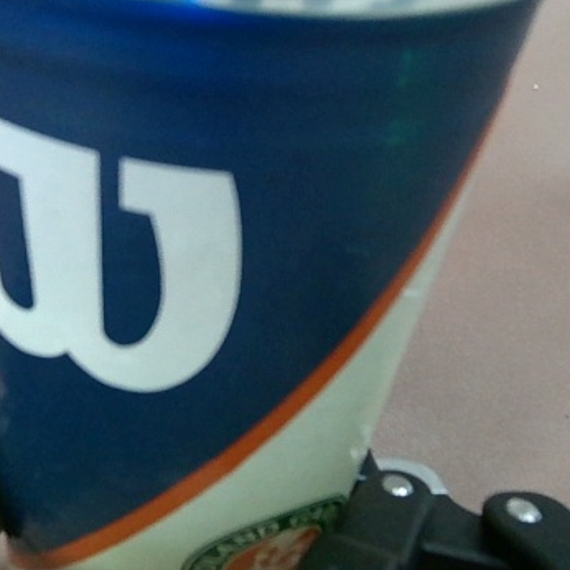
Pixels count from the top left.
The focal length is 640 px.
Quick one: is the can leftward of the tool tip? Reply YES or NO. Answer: NO
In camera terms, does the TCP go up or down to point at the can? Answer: up
